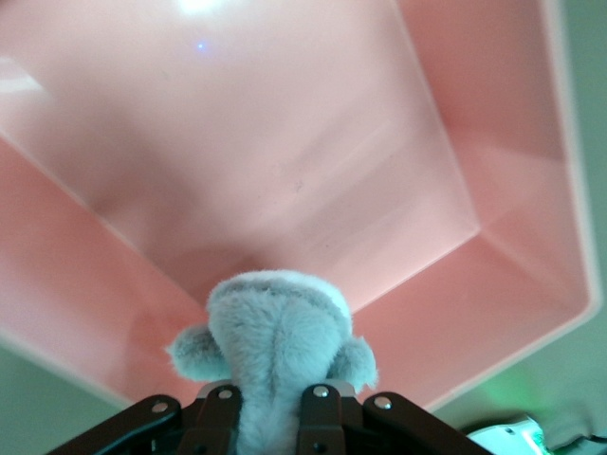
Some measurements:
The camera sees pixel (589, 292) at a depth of 22 centimetres.
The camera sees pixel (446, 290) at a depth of 29 centimetres.
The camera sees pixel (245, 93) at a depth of 21 centimetres.
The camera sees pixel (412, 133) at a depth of 25 centimetres.
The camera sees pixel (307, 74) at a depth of 22 centimetres.
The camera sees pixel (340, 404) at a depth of 11 centimetres.
